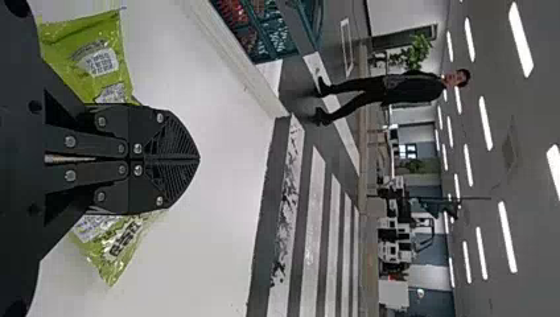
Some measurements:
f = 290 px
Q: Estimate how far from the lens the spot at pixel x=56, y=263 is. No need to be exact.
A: Roughly 0.3m
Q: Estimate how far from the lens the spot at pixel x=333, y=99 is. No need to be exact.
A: Roughly 4.7m
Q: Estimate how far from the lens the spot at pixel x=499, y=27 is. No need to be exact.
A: Roughly 5.1m
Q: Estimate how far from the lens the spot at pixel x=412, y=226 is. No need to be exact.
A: Roughly 9.6m
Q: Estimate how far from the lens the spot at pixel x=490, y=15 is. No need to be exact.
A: Roughly 5.5m
